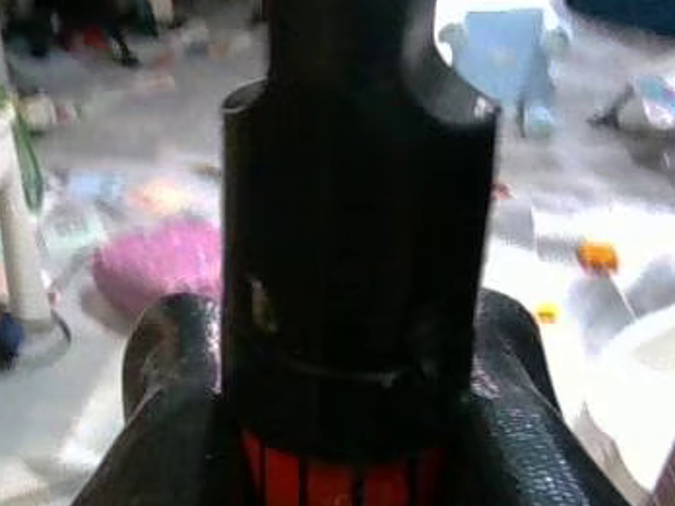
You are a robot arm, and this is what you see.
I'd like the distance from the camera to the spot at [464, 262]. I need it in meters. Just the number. 0.064
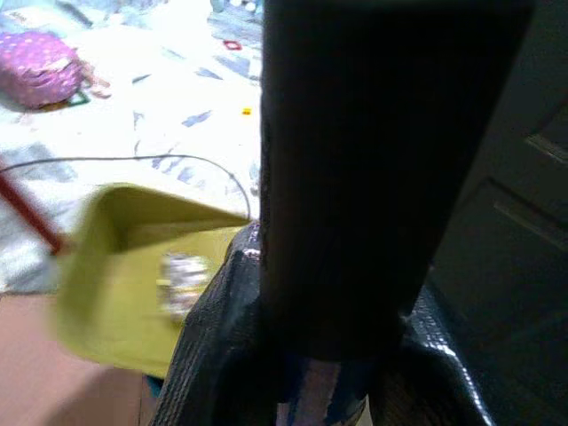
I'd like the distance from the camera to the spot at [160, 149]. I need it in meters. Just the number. 1.112
